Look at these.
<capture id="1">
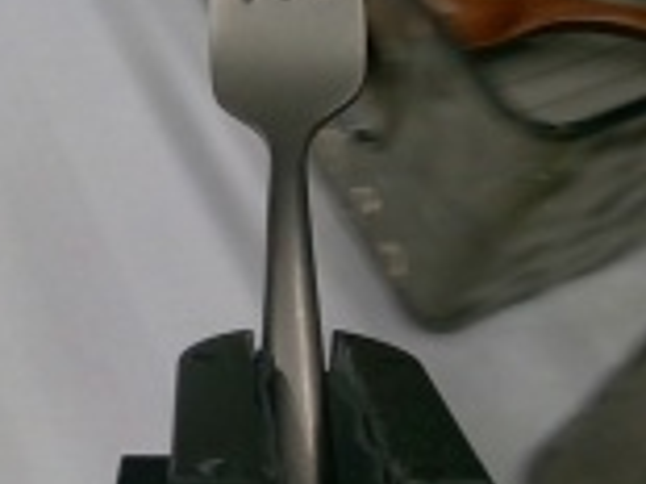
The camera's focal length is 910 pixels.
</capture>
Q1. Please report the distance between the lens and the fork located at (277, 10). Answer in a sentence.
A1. That's 15.9cm.

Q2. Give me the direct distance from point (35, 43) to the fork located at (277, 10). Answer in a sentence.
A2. It comes to 12.3cm.

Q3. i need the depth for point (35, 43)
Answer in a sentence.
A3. That's 25.6cm.

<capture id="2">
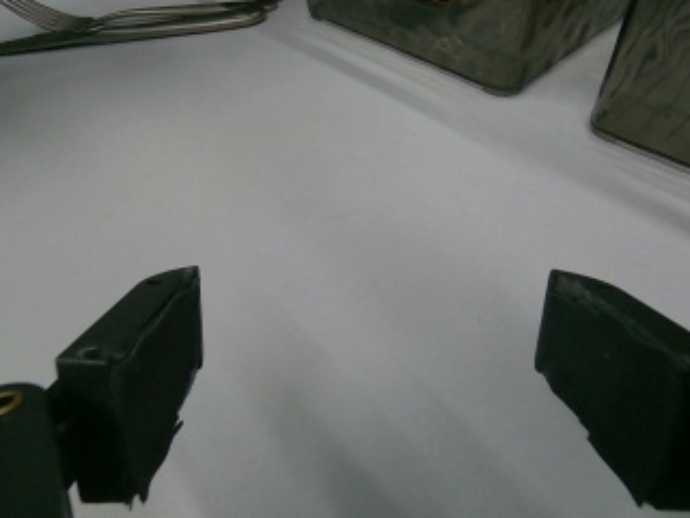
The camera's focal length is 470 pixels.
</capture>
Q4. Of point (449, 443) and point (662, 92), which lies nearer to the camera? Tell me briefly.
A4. Point (449, 443), I think.

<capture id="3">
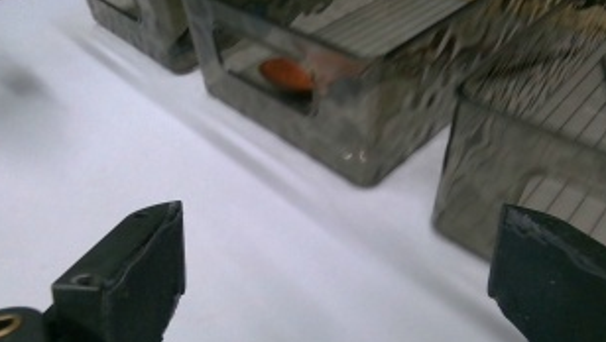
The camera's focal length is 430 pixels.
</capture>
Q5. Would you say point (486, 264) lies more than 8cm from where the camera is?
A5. yes

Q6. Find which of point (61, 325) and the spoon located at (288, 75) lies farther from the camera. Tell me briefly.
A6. Looks like the spoon located at (288, 75).

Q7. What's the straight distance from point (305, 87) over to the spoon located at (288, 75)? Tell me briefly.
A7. Close to 1.4cm.

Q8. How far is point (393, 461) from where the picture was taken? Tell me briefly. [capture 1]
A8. 7.4cm from the camera.

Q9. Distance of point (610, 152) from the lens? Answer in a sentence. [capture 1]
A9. Point (610, 152) sits about 17.6cm away.

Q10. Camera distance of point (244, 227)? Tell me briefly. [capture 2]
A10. Looks like 18.0cm.

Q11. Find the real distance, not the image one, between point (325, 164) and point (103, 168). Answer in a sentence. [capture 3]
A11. It's about 13.3cm.

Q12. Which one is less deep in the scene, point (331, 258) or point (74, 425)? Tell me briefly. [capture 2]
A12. Point (74, 425), by the look of it.

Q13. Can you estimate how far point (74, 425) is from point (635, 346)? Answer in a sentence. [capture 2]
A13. That's roughly 8.0cm.

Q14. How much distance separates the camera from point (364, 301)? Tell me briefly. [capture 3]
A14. Somewhere near 17.8cm.

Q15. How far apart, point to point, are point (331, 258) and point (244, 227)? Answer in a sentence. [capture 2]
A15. I get 3.8cm.

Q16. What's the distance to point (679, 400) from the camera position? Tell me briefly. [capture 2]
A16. Roughly 6.2cm.

